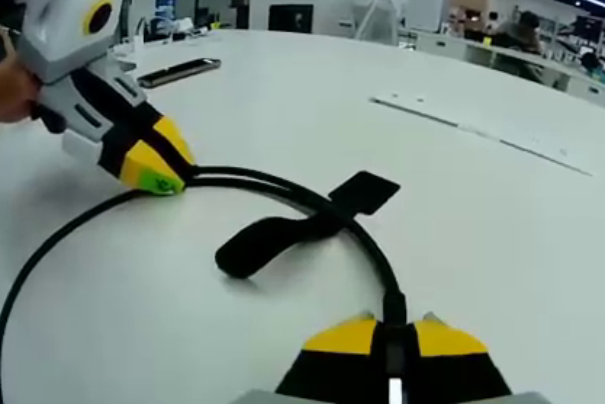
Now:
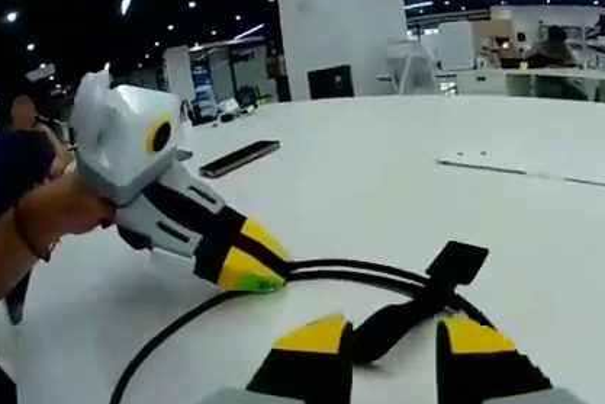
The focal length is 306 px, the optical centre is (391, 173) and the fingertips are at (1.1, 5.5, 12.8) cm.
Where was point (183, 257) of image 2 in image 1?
[90, 142]
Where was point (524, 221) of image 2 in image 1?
[445, 168]
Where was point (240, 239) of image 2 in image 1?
[150, 134]
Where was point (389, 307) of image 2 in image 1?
[276, 219]
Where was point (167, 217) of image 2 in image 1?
[86, 101]
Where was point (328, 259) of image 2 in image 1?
[232, 167]
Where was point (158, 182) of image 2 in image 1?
[87, 69]
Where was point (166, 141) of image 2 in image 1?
[103, 24]
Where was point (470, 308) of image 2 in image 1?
[366, 238]
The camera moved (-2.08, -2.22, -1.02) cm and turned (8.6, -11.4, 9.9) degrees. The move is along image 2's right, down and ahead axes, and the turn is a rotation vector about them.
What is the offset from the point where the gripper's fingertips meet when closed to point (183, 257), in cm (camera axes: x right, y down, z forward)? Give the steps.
Same point in image 1: (90, 142)
Lens distortion: too large to triangulate
Estimated depth ≈ 16.1 cm
Right of the camera ≈ -13.6 cm
Down from the camera ≈ 5.5 cm
From the fingertips = (right, down, depth) - fingertips = (-13.6, 5.5, 16.1) - (1.1, 5.5, 12.8) = (-14.7, 0.0, 3.3) cm
Would closing now pinch that exact spot? no
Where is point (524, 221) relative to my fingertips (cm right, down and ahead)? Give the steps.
Same point in image 1: (445, 168)
Lens distortion: too large to triangulate
Estimated depth ≈ 25.4 cm
Right of the camera ≈ 11.9 cm
Down from the camera ≈ 4.3 cm
From the fingertips = (right, down, depth) - fingertips = (11.9, 4.3, 25.4) - (1.1, 5.5, 12.8) = (10.8, -1.2, 12.6) cm
Would closing now pinch that exact spot? no
